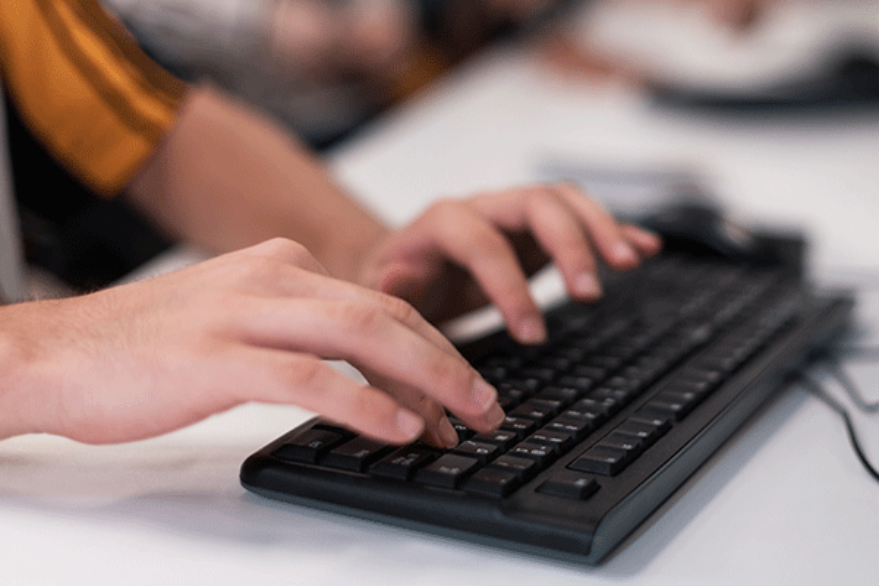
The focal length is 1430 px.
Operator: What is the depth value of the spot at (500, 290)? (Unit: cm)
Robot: 79.8 centimeters
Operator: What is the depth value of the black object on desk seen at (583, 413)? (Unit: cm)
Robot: 67.9 centimeters
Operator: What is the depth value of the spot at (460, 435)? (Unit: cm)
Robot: 65.0 centimeters
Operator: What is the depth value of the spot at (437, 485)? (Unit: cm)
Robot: 61.2 centimeters
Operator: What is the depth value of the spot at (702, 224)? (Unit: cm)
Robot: 97.4 centimeters
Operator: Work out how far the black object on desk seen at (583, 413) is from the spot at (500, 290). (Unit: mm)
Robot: 137 millimeters
